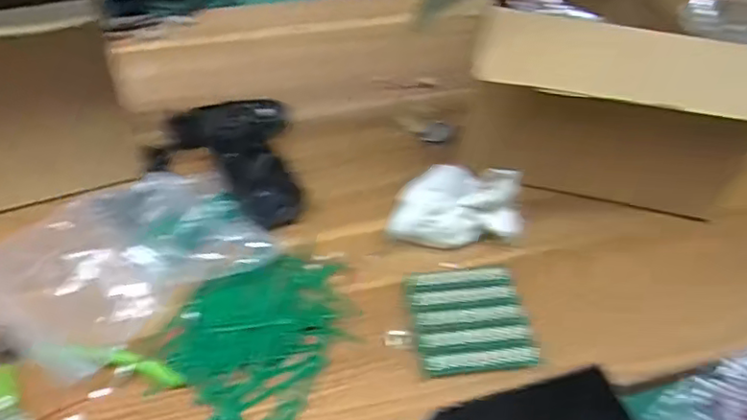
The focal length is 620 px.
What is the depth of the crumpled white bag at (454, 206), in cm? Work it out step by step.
Opposite edges: (387, 221), (523, 221)
Actual size: about 11.2 cm
Size in the image = 523 - 387 = 136 px
Depth = focal length * actual size / size in the image = 620 * 11.2 / 136 = 51.1 cm
